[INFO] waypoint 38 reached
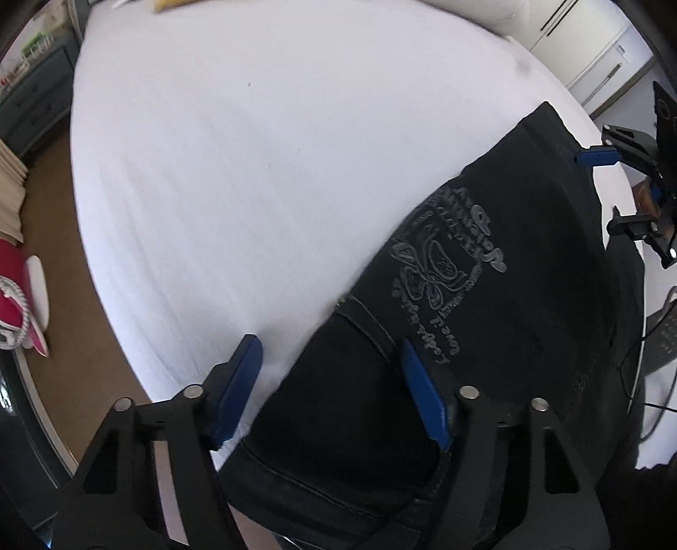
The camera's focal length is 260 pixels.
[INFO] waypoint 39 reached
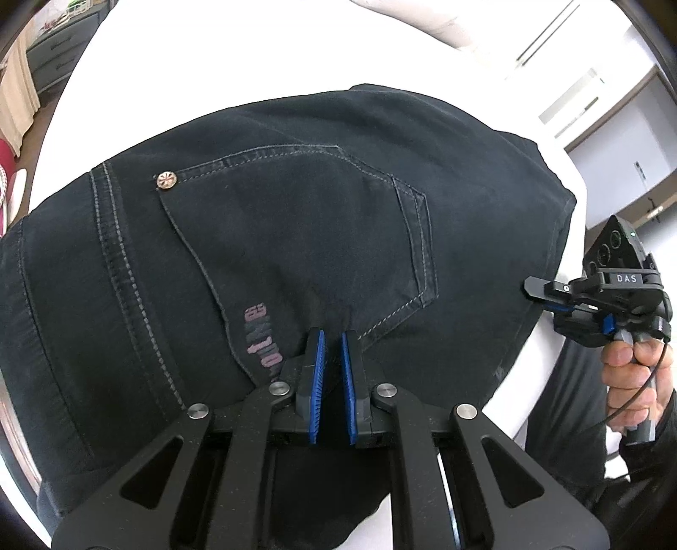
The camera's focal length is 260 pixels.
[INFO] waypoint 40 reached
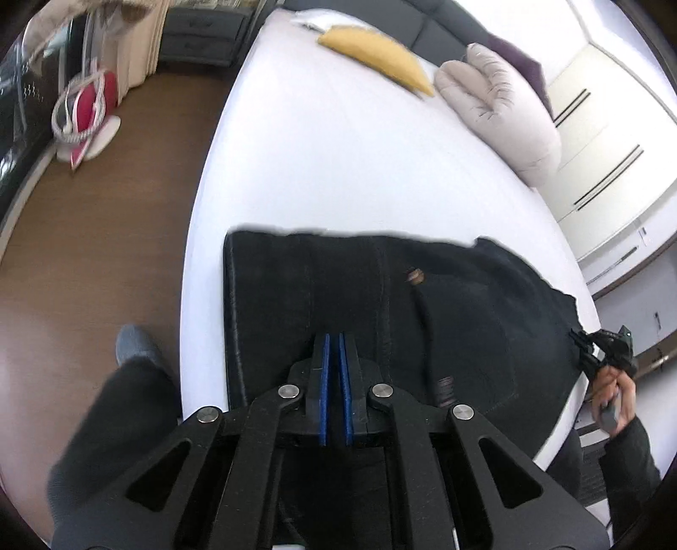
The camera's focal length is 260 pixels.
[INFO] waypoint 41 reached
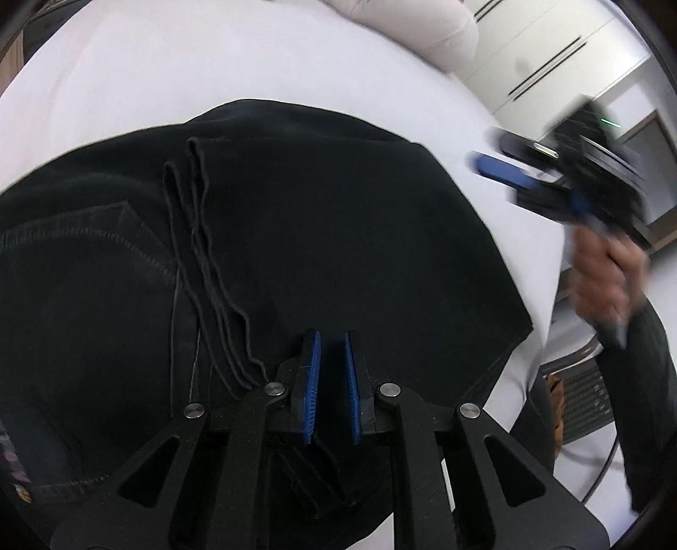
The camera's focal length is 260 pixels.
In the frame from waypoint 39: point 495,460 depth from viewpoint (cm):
5.1
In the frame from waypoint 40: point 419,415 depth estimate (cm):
6.6
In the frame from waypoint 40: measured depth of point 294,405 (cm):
7.4
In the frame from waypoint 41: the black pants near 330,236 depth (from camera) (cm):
15.5
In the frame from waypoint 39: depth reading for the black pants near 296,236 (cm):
13.1
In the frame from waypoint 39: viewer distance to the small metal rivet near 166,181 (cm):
10.9
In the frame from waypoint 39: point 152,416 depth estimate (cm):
8.4
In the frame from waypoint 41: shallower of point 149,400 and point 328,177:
point 149,400
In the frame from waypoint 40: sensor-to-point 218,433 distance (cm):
6.0
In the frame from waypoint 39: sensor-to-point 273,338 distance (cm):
11.7
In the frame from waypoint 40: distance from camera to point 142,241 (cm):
75.0
